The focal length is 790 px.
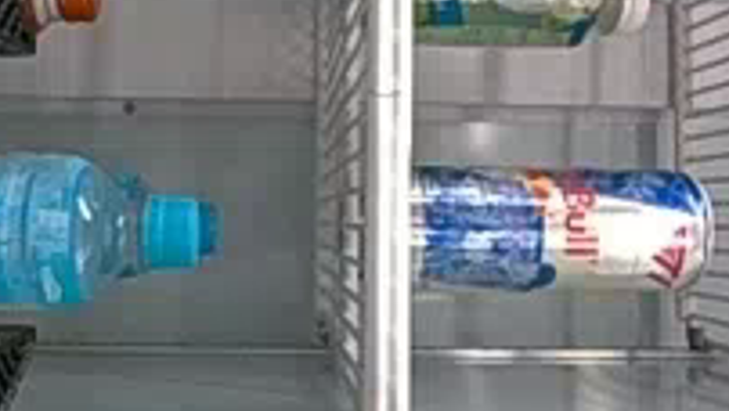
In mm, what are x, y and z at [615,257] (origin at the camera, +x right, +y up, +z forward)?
(99, -21, 324)

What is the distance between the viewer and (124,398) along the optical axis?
0.417 metres

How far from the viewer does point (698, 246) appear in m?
0.326

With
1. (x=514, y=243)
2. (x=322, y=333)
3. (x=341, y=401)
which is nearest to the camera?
(x=514, y=243)

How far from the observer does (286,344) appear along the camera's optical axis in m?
0.588

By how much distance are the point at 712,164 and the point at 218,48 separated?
39.3 centimetres

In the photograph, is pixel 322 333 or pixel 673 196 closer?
pixel 673 196

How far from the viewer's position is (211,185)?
600 mm

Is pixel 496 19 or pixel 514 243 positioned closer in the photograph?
pixel 514 243

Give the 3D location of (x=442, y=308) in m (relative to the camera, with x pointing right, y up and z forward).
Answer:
(0.059, -0.081, 0.629)

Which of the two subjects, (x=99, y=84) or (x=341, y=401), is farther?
(x=99, y=84)

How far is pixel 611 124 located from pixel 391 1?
0.413 m

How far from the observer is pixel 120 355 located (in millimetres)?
551

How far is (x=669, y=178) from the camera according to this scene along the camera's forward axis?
1.105 feet

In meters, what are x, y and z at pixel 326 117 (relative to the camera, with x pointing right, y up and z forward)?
(-0.030, 0.066, 0.585)

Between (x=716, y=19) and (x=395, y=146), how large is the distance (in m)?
0.423

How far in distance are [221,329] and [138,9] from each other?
25.7cm

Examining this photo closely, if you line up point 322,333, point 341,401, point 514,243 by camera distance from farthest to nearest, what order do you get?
point 322,333, point 341,401, point 514,243

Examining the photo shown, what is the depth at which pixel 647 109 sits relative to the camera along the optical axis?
635 millimetres

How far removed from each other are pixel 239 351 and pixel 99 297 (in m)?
0.121

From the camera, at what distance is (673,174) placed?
33.9 cm

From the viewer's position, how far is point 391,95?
0.272 metres

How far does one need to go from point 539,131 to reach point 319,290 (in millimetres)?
216
